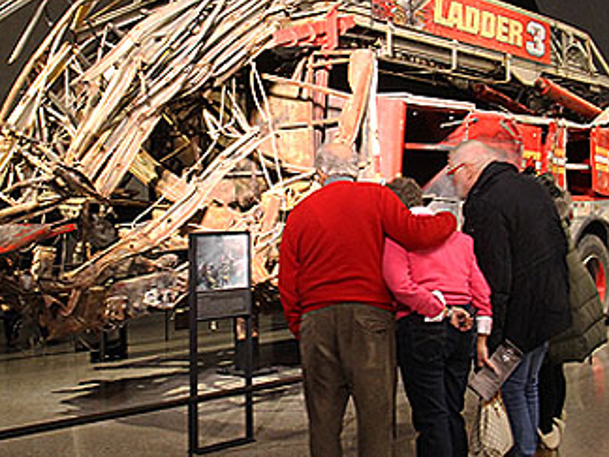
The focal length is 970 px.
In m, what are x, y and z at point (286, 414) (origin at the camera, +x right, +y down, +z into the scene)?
(-0.12, 1.28, 6.70)

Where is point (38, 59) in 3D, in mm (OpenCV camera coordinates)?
(-2068, -1316, 7481)

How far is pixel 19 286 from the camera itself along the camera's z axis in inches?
249

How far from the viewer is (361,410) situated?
393 cm

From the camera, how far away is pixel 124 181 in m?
7.47

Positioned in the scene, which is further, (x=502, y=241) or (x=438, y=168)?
(x=438, y=168)

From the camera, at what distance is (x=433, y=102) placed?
776 centimetres

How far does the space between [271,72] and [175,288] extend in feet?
7.25

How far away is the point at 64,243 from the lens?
6.72 meters

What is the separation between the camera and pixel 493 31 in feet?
30.6

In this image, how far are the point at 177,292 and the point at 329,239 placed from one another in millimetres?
2858

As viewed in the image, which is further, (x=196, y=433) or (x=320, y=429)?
(x=196, y=433)

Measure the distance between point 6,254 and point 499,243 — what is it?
329 cm

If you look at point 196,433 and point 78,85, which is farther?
point 78,85

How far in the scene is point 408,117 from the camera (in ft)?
28.2

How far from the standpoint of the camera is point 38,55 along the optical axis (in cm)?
743

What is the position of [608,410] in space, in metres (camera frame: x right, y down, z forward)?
(2.06, 1.24, 6.67)

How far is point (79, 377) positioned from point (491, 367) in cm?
467

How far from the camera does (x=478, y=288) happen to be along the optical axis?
4211 millimetres

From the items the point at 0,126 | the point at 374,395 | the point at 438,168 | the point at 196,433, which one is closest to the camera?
the point at 374,395

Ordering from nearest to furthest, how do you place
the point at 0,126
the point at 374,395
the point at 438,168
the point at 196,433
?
the point at 374,395, the point at 196,433, the point at 0,126, the point at 438,168

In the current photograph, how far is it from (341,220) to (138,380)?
452 cm

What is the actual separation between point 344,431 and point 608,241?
5.19 m
